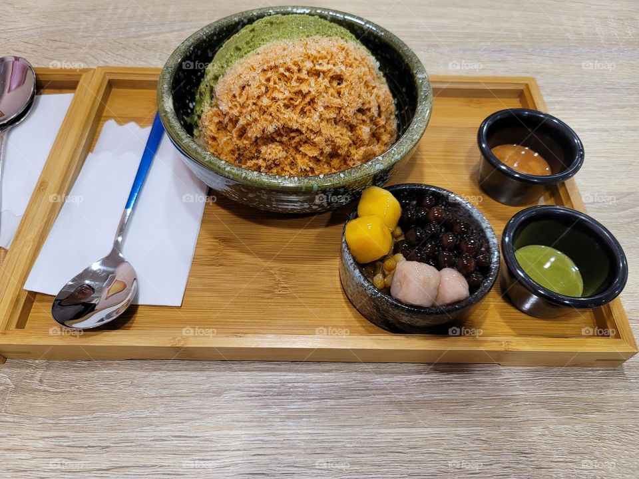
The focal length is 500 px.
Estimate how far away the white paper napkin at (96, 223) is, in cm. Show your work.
Opposite edges: (107, 120), (66, 282)
Real size across the line of sight ≈ 11.9 cm
Size in pixels = √((107 - 66)² + (282 - 120)²) = 167 px
Distance = focal length · real size / size in pixels = 500 · 11.9 / 167 = 35.6 cm
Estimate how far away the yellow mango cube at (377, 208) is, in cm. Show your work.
Opposite edges: (360, 198), (400, 216)
Real size across the line of sight ≈ 2.7 cm
Size in pixels = √((400 - 360)² + (216 - 198)²) = 44 px
Distance = focal length · real size / size in pixels = 500 · 2.7 / 44 = 30.7 cm
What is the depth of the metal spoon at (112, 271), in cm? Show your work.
Opposite edges: (164, 128), (58, 323)
Real size across the line of sight ≈ 13.9 cm
Size in pixels = √((164 - 58)² + (323 - 128)²) = 222 px
Distance = focal length · real size / size in pixels = 500 · 13.9 / 222 = 31.3 cm
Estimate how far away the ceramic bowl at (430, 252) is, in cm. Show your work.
Opposite edges: (340, 258), (499, 258)
Real size across the line of sight ≈ 9.6 cm
Size in pixels = 499 - 340 = 159 px
Distance = focal length · real size / size in pixels = 500 · 9.6 / 159 = 30.2 cm
